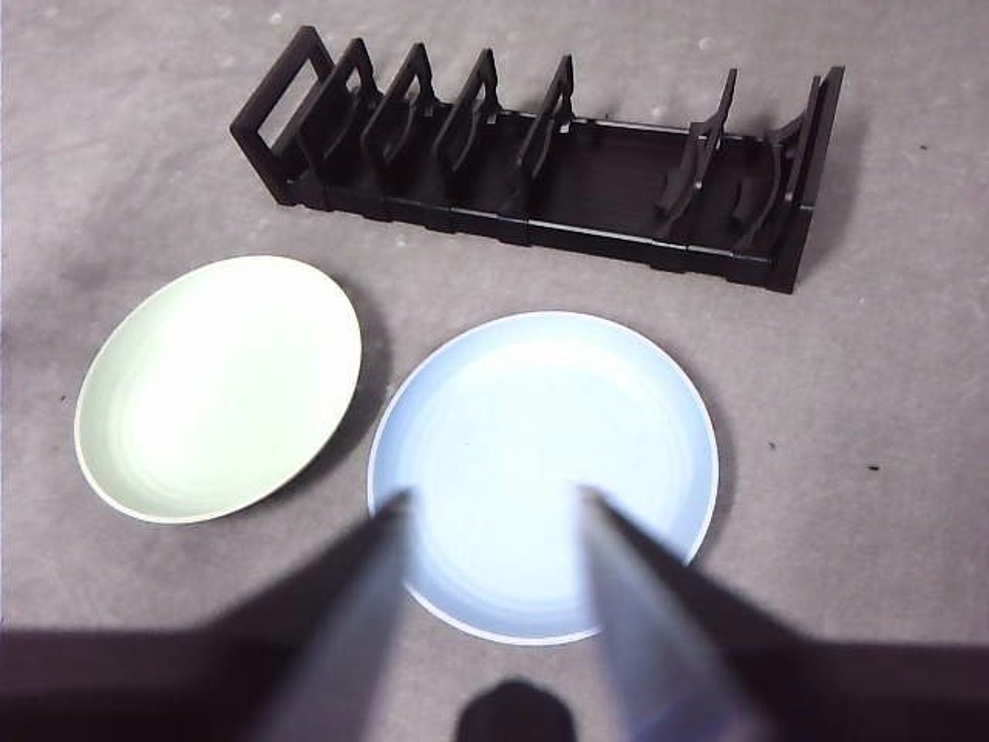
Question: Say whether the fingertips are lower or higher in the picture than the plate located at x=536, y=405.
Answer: In the picture, the fingertips appear lower than the plate located at x=536, y=405.

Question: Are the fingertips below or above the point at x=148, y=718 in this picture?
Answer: In the picture, the fingertips are above the point at x=148, y=718.

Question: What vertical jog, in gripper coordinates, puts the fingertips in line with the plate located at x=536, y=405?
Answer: It's 109 millimeters down.

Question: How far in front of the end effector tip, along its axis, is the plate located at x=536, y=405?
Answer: Around 297 millimeters to go.

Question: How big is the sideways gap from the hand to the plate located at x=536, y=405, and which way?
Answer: Around 19 millimeters right.

